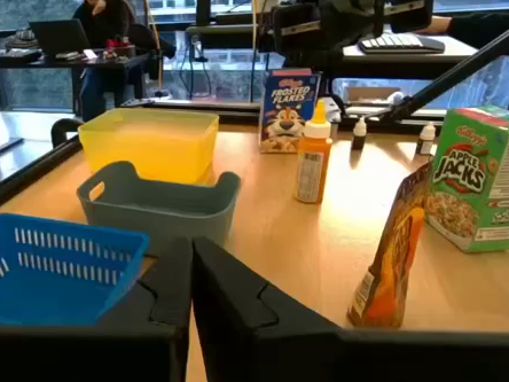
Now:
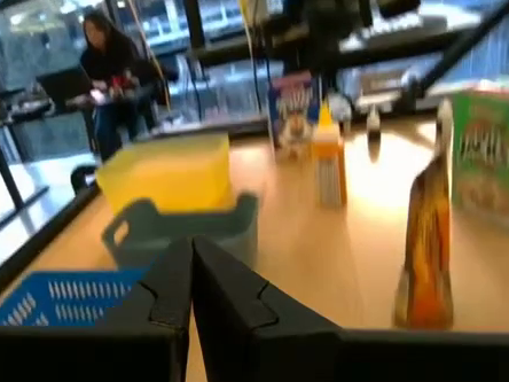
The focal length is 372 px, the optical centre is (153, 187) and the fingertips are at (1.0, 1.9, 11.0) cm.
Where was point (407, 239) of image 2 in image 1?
[380, 244]
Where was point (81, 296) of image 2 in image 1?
[48, 246]
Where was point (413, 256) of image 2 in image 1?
[382, 260]
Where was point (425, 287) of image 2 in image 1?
[386, 289]
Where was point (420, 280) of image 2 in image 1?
[383, 282]
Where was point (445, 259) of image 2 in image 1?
[407, 267]
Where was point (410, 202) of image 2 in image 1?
[390, 211]
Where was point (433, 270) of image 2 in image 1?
[397, 275]
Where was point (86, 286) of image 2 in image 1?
[54, 237]
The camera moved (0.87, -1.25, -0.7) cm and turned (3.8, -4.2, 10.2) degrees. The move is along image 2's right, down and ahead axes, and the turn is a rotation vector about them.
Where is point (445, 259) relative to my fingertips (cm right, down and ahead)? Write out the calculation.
Same point in image 1: (407, 267)
Lens distortion: small
With the camera's turn undone = (407, 267) rotated by (-3.8, 4.2, -10.2) degrees = (466, 246)
Shift in x = 466 − 445 = 21 px
Pixels from centre = 466 − 153 = 313 px
Depth = (focal length × move right − pixels from centre × move ahead) / shift = (372 × 0.87 − 313 × (-0.7)) / 21 = (323.64 − (-219.1)) / 21 = 542.74 / 21 = 25.8 cm
Right of the camera ≈ 20.5 cm
Down from the camera ≈ 5.1 cm
Offset = (right, down, depth) − fingertips = (20.5, 5.1, 25.8) − (1.0, 1.9, 11.0) = (19.5, 3.2, 14.8) cm
Would the fingertips close on that exact spot? no
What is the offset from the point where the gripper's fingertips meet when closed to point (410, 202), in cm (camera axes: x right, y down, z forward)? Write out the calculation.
Same point in image 1: (390, 211)
Lens distortion: small
With the camera's turn undone = (390, 211) rotated by (-3.8, 4.2, -10.2) degrees = (434, 190)
Shift in x = 434 − 410 = 24 px
Pixels from centre = 434 − 153 = 281 px
Depth = (focal length × move right − pixels from centre × move ahead) / shift = (372 × 0.87 − 281 × (-0.7)) / 24 = (323.64 − (-196.7)) / 24 = 520.34 / 24 = 21.7 cm
Right of the camera = (x − centre x) × depth / focal length = (410 − 153) × 21.7 / 372 = 15.0 cm
Down from the camera = (y − centre y) × depth / focal length = (202 − 187) × 21.7 / 372 = 0.9 cm
Offset = (right, down, depth) − fingertips = (15.0, 0.9, 21.7) − (1.0, 1.9, 11.0) = (14.0, -1.0, 10.7) cm
Would the fingertips close on that exact spot? no
